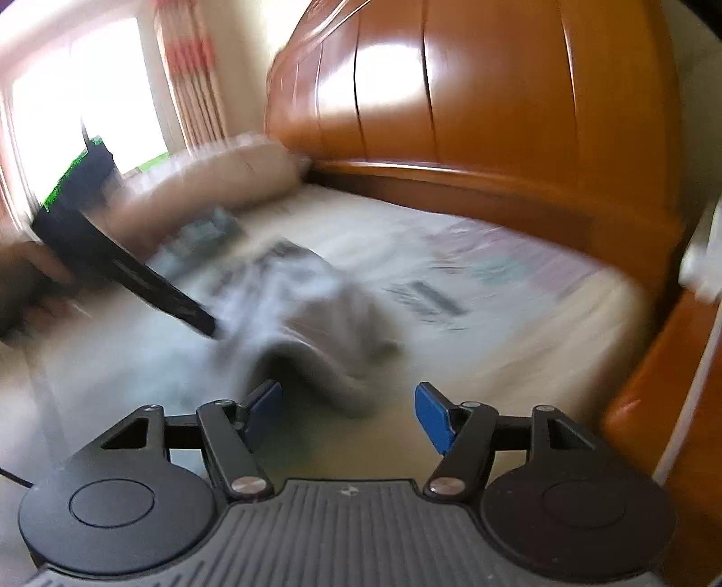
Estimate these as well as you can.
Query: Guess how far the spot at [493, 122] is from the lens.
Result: 13.7 in
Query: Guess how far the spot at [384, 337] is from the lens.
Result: 10.7 in
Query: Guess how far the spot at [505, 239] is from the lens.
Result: 14.7 in
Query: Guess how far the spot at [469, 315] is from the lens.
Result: 10.7 in
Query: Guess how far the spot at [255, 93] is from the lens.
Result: 82.3 in
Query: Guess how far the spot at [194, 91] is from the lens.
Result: 73.9 in
